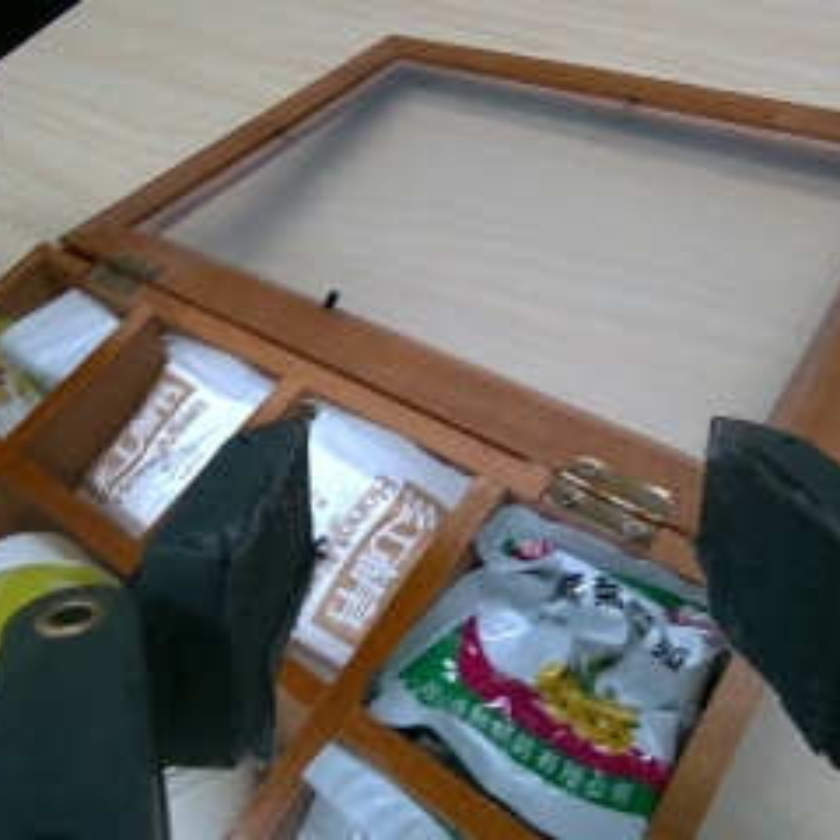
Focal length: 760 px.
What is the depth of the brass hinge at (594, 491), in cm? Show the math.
Real size ≈ 2.5 cm
Edge pixels: (556, 475), (663, 521)
Apparent size = √((663 - 556)² + (521 - 475)²) = 116 px
Distance from the camera = focal length · real size / apparent size = 760 · 2.5 / 116 = 16.4 cm
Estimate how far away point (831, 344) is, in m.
0.20
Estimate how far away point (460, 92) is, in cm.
34.8
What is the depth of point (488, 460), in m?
0.17
